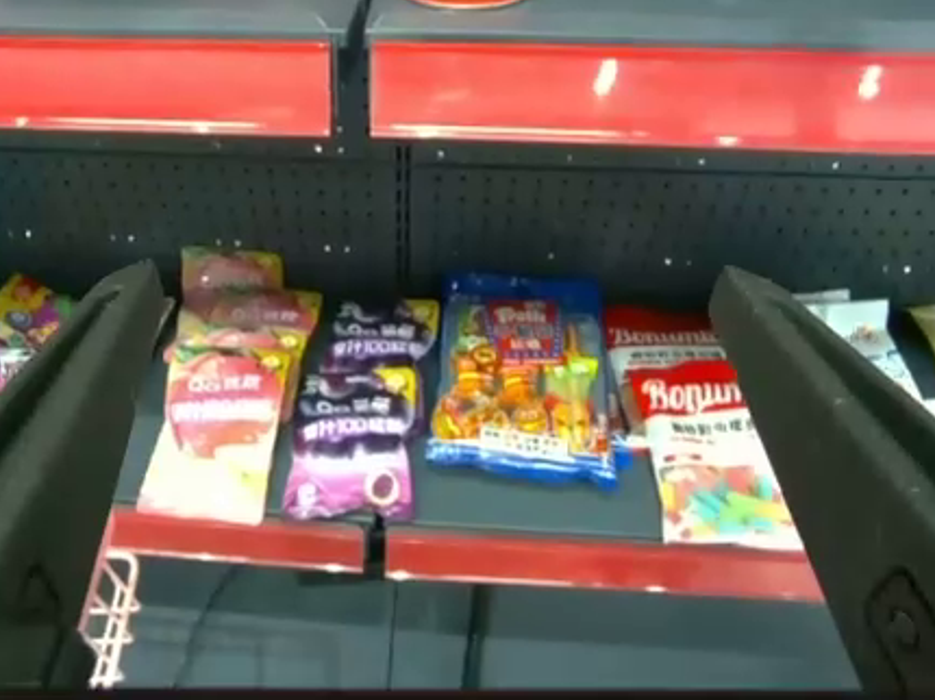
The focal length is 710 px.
the blue packet located at (522, 427) width, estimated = 15.2 cm
